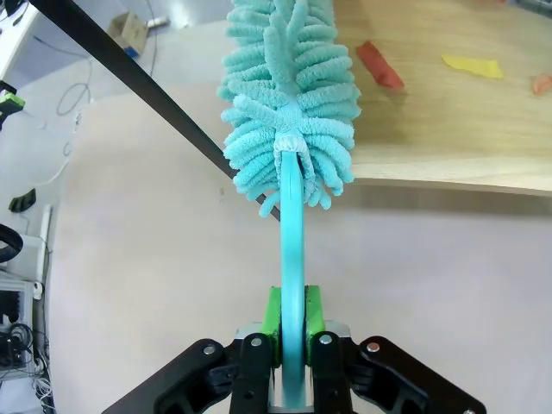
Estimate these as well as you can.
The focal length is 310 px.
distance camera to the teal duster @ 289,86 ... 4.8 inches.
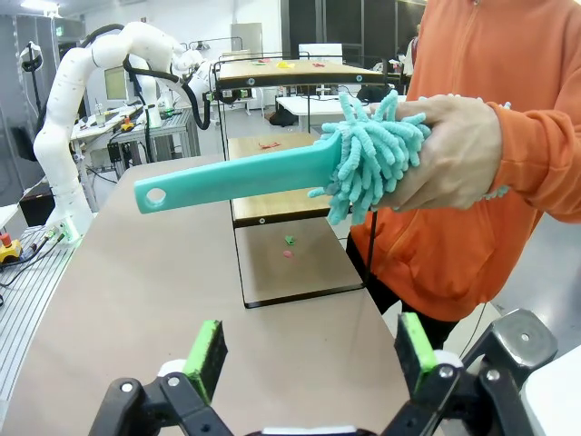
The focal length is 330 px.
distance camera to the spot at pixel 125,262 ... 24.4 inches.
